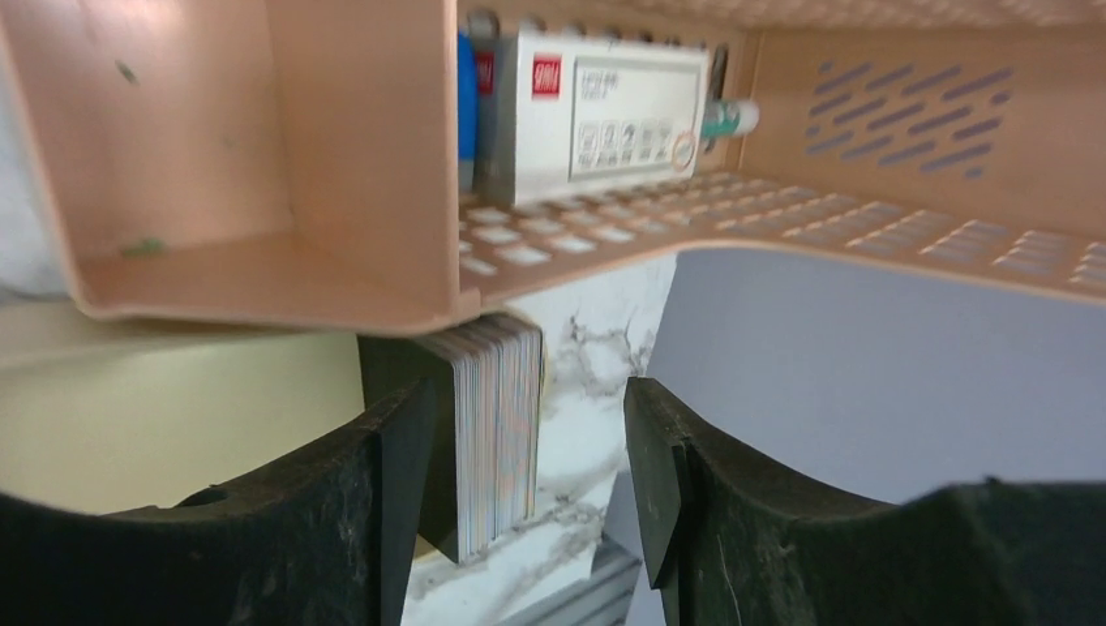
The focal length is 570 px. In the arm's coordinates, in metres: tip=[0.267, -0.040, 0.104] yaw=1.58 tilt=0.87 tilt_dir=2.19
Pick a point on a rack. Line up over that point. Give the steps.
Rack: at (240, 124)
Going straight down, the gripper lands at: (450, 342)
Offset right in the image ≈ -0.030 m
Offset up in the image ≈ 0.062 m
Image right, in the arm's axes = (cos(yaw), sin(yaw)) = (cos(1.58), sin(1.58)) = (-0.009, 1.000)
Image up, in the arm's axes = (-sin(yaw), cos(yaw)) = (-1.000, -0.009)
Move = offset right × image right + offset up × image up = -0.030 × (-0.009, 1.000) + 0.062 × (-1.000, -0.009) = (-0.062, -0.031) m
Goal = tip + move = (0.267, -0.040) + (-0.062, -0.031) = (0.205, -0.071) m
Length of the move = √((-0.062)² + (-0.031)²) = 0.069 m
Already lined up (within 0.02 m)? 0.069 ≥ 0.02, so no
